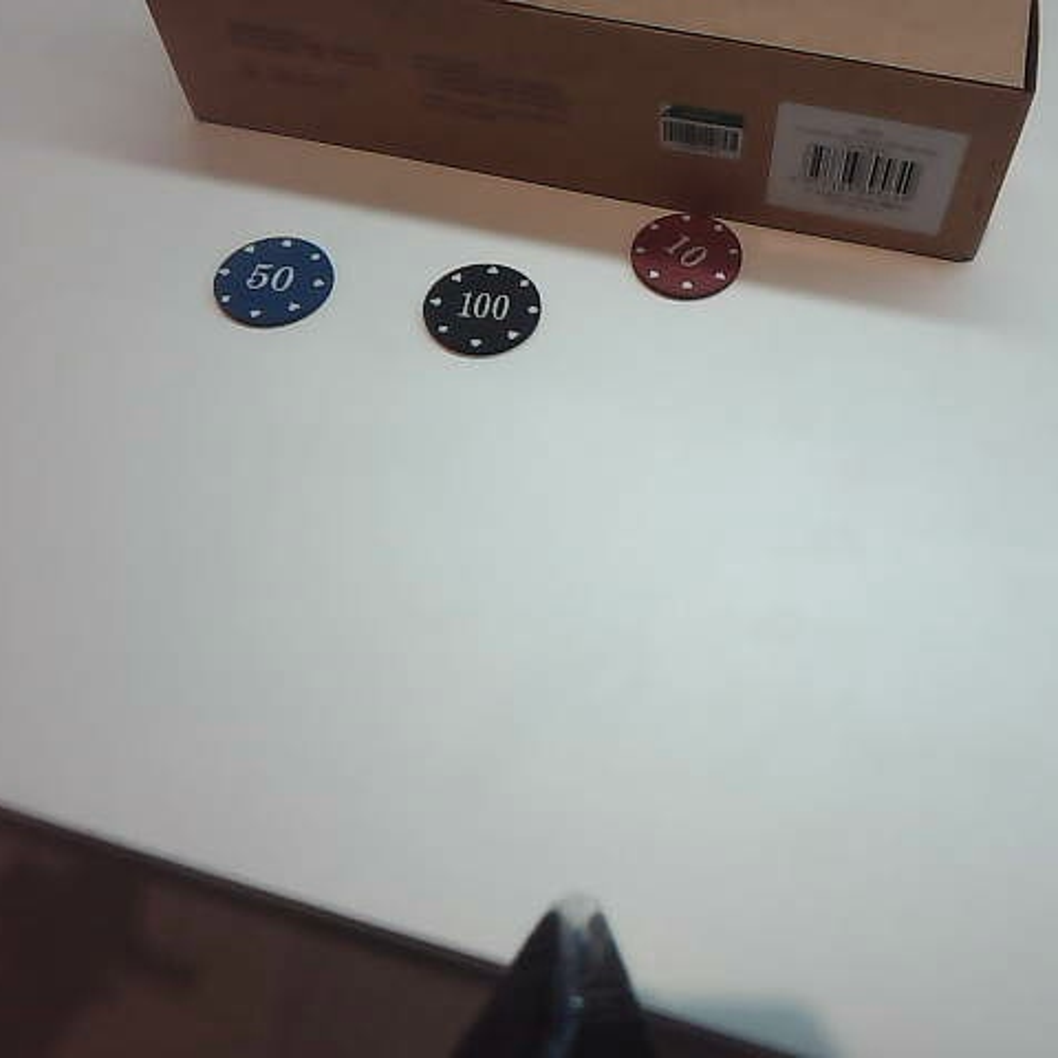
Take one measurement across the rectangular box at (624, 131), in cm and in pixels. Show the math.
True span ≈ 26.8 cm
Edges: (256, 131), (1021, 131)
Span in the image = 1021 - 256 = 765 px
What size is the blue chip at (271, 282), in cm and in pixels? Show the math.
True span ≈ 3.9 cm
Edges: (214, 282), (333, 282)
Span in the image = 333 - 214 = 119 px
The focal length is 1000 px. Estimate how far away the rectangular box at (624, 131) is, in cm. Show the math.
Depth = focal length × true span / span in the image = 1000 × 26.8 / 765 = 35.0 cm
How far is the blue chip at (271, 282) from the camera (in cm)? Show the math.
Depth = focal length × true span / span in the image = 1000 × 3.9 / 119 = 32.8 cm
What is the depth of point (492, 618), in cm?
27.6
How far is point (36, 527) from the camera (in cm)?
28.7
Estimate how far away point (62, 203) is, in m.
0.352
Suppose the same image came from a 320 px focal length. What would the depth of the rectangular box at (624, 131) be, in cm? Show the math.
Depth = focal length × true span / span in the image = 320 × 26.8 / 765 = 11.2 cm
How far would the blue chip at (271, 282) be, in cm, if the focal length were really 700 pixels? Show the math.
Depth = focal length × true span / span in the image = 700 × 3.9 / 119 = 22.9 cm
